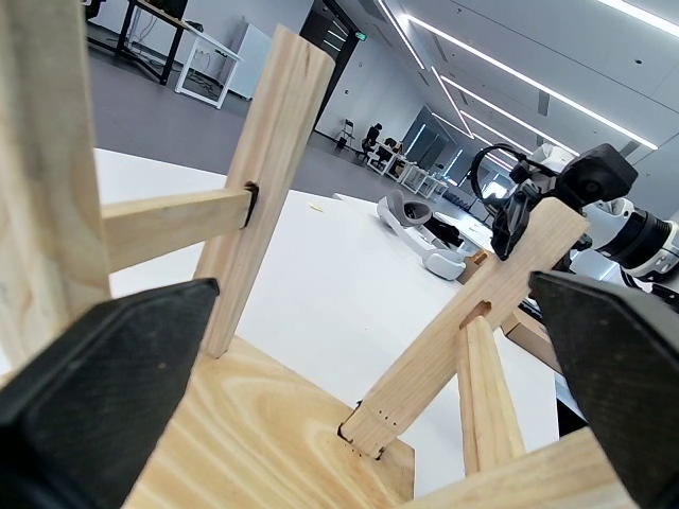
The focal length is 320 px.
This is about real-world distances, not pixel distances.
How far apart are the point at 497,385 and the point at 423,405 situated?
0.08 m

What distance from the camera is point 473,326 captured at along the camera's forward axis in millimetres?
229

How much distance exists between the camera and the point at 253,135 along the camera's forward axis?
0.619 feet

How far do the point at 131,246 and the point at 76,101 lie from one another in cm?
6.6

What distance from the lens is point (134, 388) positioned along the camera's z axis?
61 millimetres

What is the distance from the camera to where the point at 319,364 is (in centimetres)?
33.7

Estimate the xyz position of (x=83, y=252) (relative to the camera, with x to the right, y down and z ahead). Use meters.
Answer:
(-0.056, -0.004, 0.065)

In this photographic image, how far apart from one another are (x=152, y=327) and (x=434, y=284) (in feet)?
2.36

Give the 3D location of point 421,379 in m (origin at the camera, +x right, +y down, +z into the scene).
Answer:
(0.047, 0.082, 0.241)

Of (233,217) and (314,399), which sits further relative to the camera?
(314,399)

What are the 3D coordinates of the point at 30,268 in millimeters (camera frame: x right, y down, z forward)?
(-62, 0, 60)

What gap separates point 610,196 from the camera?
237 millimetres

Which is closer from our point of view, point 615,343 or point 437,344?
point 615,343

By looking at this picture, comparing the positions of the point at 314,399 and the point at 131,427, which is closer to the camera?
the point at 131,427

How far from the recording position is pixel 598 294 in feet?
0.23

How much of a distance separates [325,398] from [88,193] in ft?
0.83

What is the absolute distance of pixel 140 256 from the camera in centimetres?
12.3

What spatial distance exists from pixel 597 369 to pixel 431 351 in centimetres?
17.4

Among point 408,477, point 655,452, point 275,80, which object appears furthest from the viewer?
point 408,477

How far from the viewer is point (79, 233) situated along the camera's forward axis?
63 millimetres

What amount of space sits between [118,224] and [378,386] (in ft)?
0.65

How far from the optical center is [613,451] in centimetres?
6.4

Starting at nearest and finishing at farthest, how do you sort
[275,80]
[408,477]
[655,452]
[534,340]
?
1. [655,452]
2. [275,80]
3. [408,477]
4. [534,340]
